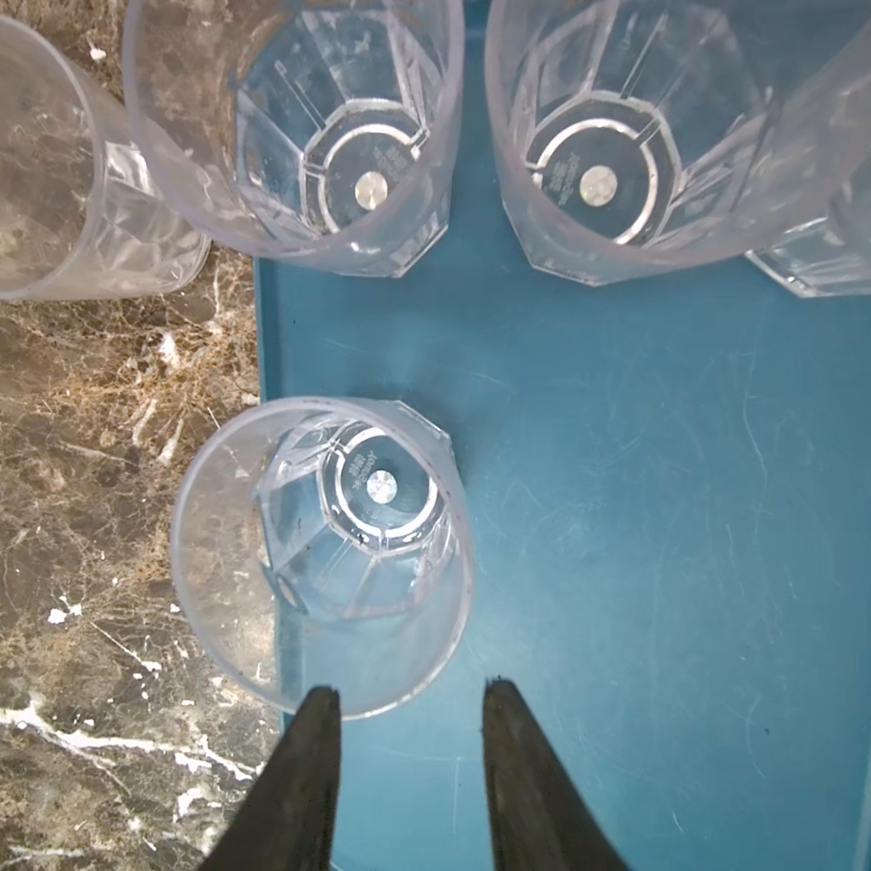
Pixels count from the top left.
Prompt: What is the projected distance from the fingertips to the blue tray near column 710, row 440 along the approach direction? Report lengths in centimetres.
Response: 11.3 centimeters

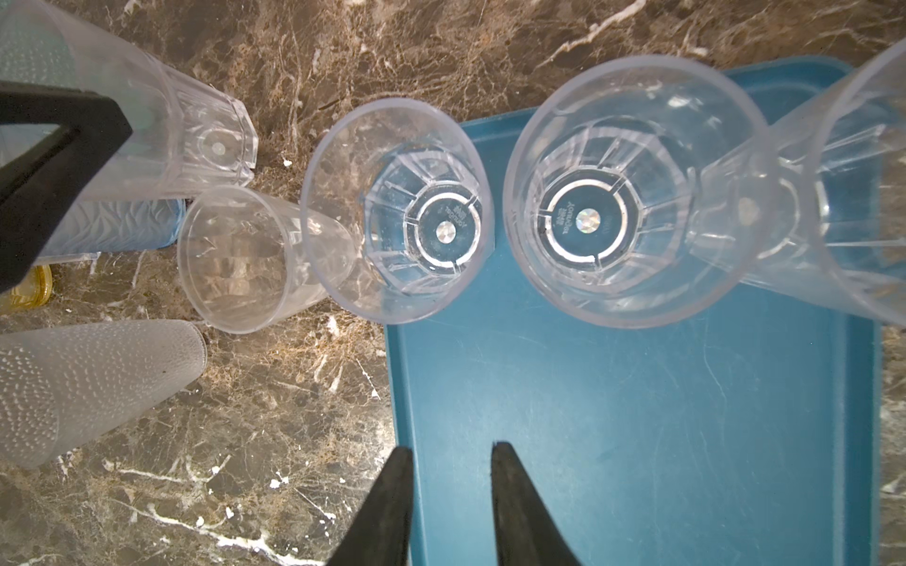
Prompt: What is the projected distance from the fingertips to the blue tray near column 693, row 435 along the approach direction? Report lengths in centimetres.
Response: 7.1 centimeters

